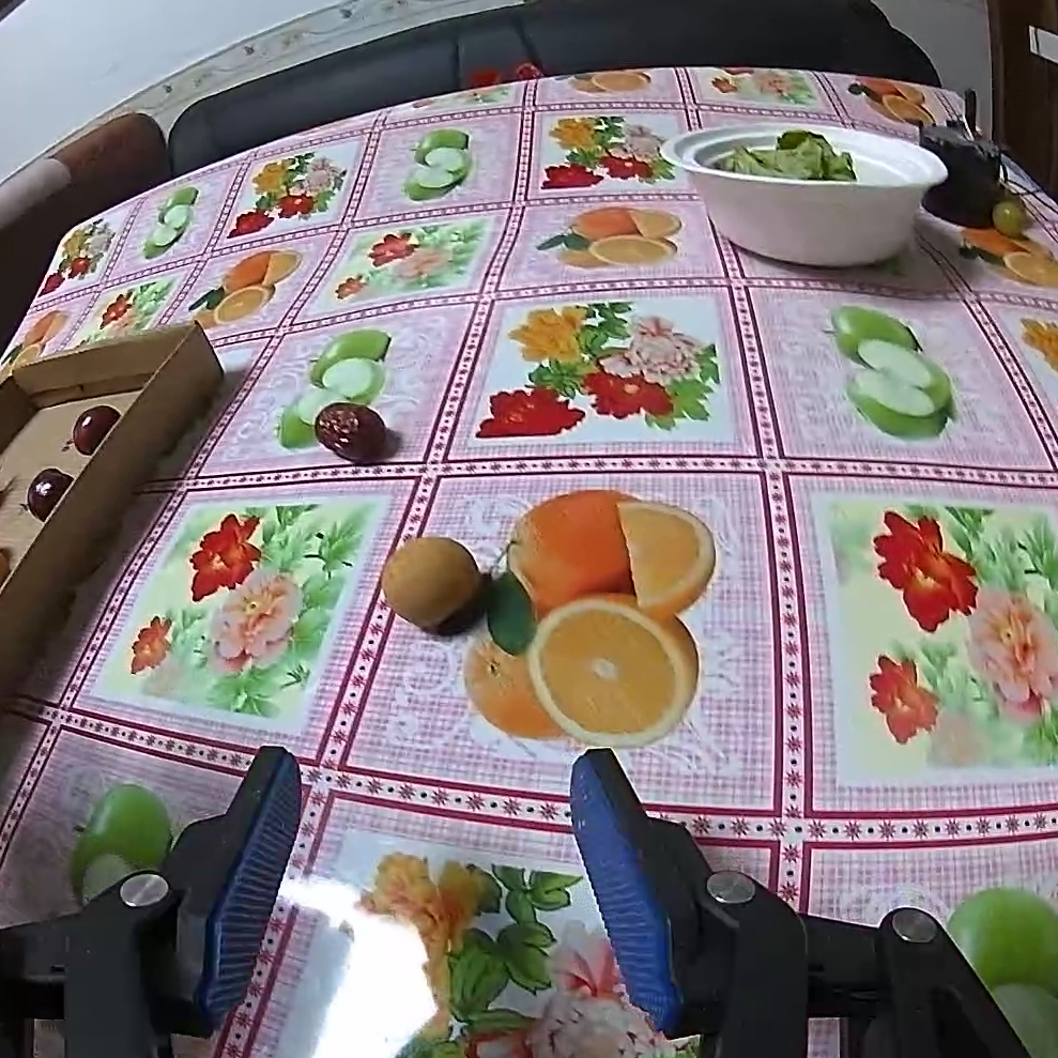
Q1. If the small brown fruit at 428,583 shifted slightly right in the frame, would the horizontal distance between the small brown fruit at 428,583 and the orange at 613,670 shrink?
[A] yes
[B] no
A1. [A]

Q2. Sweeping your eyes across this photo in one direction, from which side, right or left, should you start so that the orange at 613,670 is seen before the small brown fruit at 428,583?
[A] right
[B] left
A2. [A]

